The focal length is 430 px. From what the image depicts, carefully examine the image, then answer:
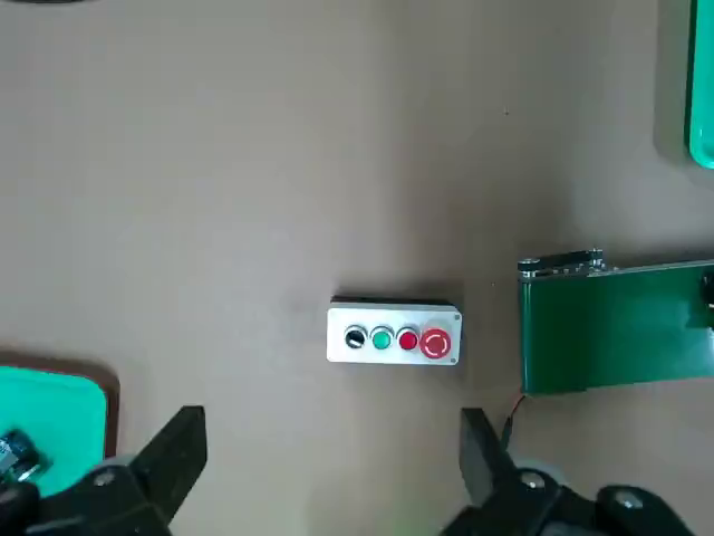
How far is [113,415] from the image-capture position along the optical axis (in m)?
0.631

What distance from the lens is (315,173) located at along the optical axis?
57.9 cm

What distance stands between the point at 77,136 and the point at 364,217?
1.288ft

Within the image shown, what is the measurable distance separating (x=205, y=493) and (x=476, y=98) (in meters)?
0.693

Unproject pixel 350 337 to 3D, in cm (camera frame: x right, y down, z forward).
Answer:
(-1.0, 7.9, 53.6)

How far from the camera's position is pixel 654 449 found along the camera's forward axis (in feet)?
2.160

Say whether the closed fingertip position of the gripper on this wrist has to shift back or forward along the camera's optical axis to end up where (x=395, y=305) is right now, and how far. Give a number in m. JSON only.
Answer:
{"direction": "forward", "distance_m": 0.408}

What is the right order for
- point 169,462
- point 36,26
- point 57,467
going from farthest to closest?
point 57,467
point 36,26
point 169,462

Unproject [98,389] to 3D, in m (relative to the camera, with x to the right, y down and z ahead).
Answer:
(-0.360, 0.159, 0.595)

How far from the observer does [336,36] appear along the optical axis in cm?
54.8

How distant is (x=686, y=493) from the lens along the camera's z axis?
0.672 m

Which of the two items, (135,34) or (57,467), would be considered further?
(57,467)

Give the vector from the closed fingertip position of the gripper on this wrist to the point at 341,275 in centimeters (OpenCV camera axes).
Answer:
(-1.5, -4.9, 44.7)

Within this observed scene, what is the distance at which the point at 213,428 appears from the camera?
64.1cm

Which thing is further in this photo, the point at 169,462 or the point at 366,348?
the point at 366,348

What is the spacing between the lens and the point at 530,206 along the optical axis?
59.1 centimetres

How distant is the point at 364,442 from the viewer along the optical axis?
0.649 meters

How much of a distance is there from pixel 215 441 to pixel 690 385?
28.08 inches

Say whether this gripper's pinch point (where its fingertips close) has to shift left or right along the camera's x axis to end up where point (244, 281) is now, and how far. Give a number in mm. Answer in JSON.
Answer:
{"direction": "left", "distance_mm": 150}

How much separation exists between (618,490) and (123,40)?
26.38 inches

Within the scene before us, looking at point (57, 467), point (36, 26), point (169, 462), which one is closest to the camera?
point (169, 462)

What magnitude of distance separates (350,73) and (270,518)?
0.662 metres

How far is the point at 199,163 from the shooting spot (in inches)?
22.59

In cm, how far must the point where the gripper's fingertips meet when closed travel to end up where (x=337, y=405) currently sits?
50.3

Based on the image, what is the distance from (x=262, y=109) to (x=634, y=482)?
0.780 metres

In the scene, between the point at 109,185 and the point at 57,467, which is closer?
the point at 109,185

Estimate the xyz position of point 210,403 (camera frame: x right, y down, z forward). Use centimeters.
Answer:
(-21.8, 19.0, 63.4)
